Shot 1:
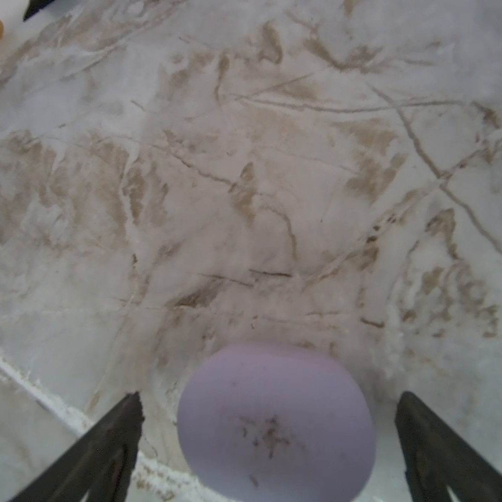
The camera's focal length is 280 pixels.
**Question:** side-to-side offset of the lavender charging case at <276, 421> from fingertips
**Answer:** Right 0.3 centimetres.

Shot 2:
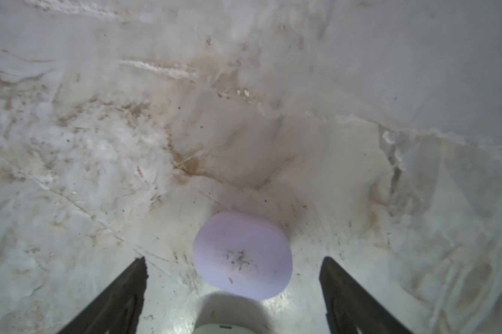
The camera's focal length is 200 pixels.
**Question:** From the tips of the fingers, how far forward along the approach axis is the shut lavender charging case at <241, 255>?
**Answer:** 1.5 centimetres.

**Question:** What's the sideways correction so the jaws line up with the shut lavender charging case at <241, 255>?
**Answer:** Right 0.5 centimetres.

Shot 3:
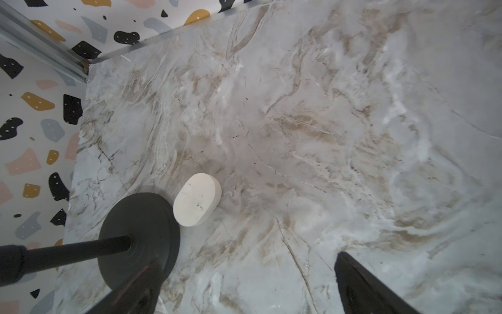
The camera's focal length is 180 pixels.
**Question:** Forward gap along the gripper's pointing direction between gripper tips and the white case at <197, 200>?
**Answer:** 9.7 centimetres.

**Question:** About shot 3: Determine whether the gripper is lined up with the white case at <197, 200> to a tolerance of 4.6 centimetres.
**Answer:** Nope.

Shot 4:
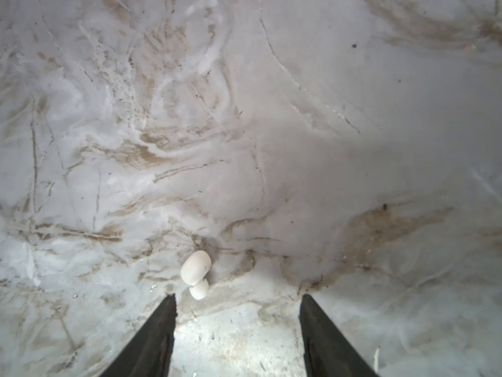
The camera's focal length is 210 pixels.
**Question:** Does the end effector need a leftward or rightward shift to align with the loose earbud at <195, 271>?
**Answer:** Left.

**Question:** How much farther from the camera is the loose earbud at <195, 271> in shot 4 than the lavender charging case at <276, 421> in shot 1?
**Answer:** 5.7 centimetres.

